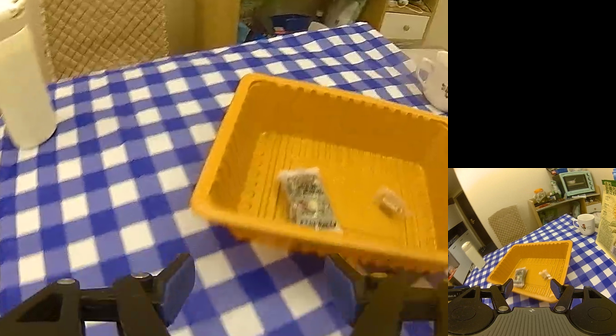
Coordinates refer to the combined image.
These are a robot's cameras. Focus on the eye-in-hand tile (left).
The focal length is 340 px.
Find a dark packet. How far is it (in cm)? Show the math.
Location: (308, 199)
Edge pixels: (288, 209), (327, 194)
Apparent span = √((327 - 288)² + (209 - 194)²) = 42 px
True span ≈ 4.2 cm
Distance = focal length · true span / apparent span = 340 · 4.2 / 42 = 34.0 cm
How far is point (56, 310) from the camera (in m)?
0.077
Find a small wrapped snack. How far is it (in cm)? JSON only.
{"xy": [389, 203], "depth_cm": 34.8}
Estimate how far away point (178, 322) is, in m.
0.250
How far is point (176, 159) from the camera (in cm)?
37.1
